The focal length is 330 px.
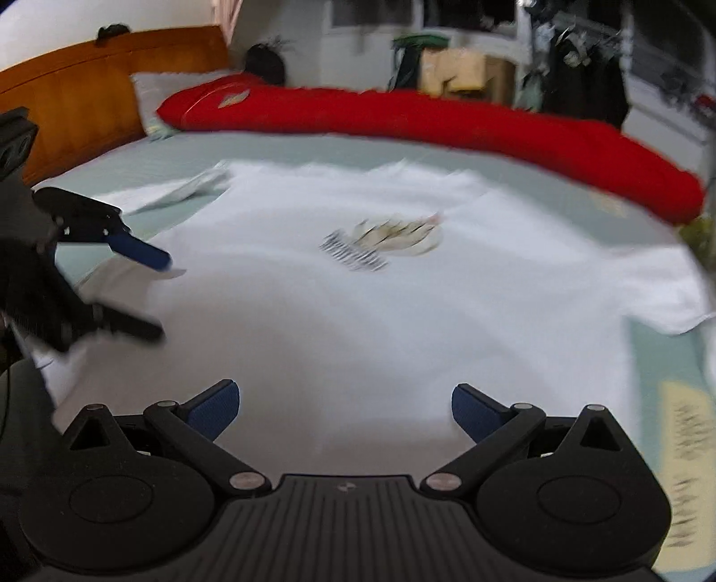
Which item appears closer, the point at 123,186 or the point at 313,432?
the point at 313,432

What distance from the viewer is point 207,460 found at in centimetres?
6.4

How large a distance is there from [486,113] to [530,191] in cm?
33.7

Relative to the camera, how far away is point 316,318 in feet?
0.738

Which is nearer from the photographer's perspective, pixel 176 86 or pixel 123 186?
pixel 123 186

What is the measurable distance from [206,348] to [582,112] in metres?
1.627

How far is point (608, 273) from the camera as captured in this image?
10.28 inches

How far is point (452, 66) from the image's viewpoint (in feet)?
4.648

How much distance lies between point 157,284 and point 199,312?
0.210ft

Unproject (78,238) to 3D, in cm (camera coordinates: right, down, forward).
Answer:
(-21.4, -5.6, 19.5)

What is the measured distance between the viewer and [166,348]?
7.93 inches

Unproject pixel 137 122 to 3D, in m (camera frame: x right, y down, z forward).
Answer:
(-0.942, -0.827, 1.085)

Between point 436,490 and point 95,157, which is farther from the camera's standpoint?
point 95,157

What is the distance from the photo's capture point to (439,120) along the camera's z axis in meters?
0.678

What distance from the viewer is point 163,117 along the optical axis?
1061 millimetres

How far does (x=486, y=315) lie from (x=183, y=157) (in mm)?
720

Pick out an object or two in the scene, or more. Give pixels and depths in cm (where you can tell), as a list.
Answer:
- long red bolster (447, 120): 67.1 cm
- pillow (170, 90): 109.9 cm
- wooden headboard (90, 90)

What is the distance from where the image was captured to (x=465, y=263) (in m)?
0.269
